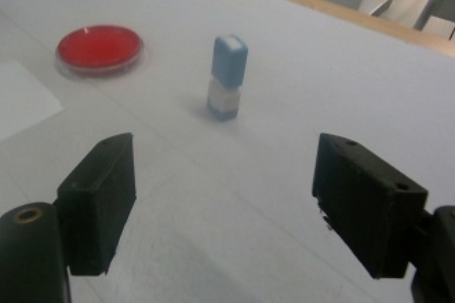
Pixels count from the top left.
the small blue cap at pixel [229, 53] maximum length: 1.4 in
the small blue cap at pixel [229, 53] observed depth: 7.6 in
